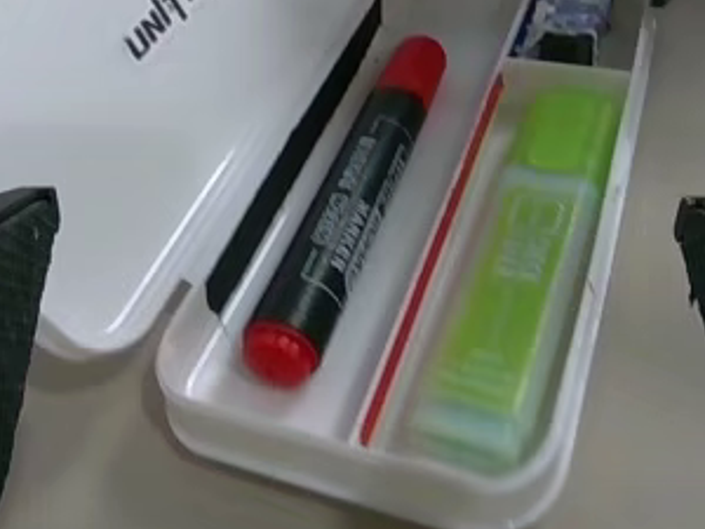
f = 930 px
1. In this picture, how far from the camera is point (191, 419)?
[A] 11.8 cm [B] 20.1 cm
[B]
2. Is point (539, 186) nearer the camera than point (323, 1), or is it the reverse?
[A] point (539, 186) [B] point (323, 1)
[A]
3. In terms of distance from the camera, by what margin does point (381, 71) exceed point (153, 59)?
[A] 10.7 cm [B] 6.4 cm
[B]
4. How far apart, point to point, are point (370, 198) and point (323, 1)?
[A] 6.9 cm [B] 3.8 cm
[A]
5. Tell me the distance from the viewpoint to point (370, 198).
[A] 13.8 cm [B] 24.0 cm
[B]
6. From this vantage point, how far off is point (619, 250)?
[A] 49.1 cm [B] 23.5 cm [C] 5.4 cm [D] 11.3 cm
[B]
